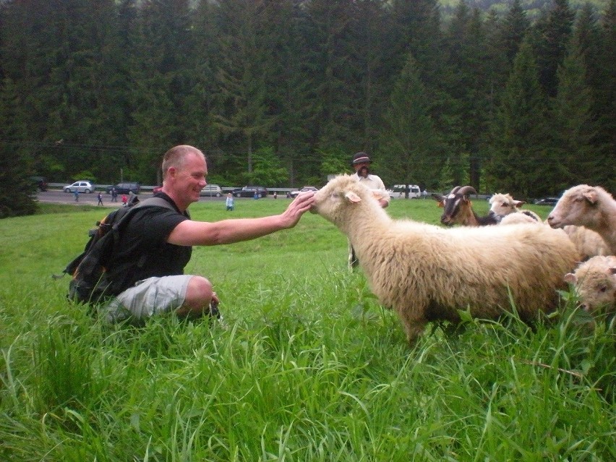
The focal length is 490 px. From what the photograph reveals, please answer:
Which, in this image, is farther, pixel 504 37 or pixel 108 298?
pixel 504 37

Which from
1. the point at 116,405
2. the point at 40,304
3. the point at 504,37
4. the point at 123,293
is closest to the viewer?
the point at 116,405

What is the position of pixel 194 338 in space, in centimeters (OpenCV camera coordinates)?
(-69, 65, 300)

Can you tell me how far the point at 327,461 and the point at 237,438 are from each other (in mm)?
390

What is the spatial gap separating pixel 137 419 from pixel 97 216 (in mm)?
5183

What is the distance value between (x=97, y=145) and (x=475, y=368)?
23.3 ft

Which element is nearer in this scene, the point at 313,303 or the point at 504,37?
the point at 313,303

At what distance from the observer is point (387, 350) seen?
2.91m

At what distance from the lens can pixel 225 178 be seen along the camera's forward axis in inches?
305

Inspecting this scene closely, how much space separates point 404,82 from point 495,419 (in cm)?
707

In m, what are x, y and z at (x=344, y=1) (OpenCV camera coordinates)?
(0.69, -4.33, 9.34)

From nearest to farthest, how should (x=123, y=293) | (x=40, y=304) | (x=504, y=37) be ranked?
(x=123, y=293)
(x=40, y=304)
(x=504, y=37)

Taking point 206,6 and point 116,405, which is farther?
point 206,6

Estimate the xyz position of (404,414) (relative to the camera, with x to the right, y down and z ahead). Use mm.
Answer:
(423, 805, 2164)

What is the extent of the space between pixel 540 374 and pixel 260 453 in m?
1.31

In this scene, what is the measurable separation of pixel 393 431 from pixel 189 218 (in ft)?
6.81

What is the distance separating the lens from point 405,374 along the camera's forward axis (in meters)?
2.46

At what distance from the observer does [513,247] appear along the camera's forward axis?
123 inches

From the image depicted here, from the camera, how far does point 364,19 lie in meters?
9.25

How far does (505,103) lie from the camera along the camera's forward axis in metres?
6.93

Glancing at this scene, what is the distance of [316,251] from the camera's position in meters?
9.83

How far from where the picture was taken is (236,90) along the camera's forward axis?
324 inches

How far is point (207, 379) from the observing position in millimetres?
2371
